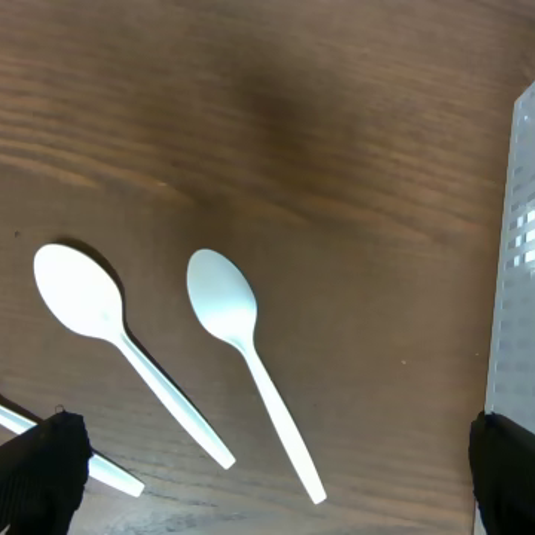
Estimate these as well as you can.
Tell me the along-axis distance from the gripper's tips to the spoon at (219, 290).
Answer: about 19.4 cm
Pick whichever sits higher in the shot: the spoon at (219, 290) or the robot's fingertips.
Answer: the spoon at (219, 290)
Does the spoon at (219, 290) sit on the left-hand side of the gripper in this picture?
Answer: yes
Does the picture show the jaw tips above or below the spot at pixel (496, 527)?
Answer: above
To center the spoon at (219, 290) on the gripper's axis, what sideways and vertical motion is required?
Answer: 3.4 cm left, 7.3 cm down
